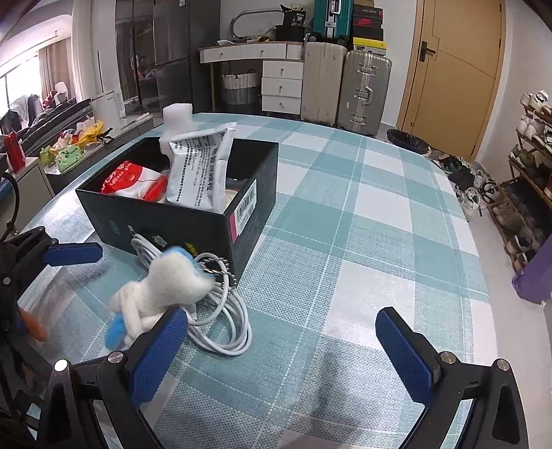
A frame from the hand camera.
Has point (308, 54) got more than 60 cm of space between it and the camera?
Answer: yes
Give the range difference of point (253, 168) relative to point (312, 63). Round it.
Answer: -119 cm
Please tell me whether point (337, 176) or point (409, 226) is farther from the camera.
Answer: point (337, 176)
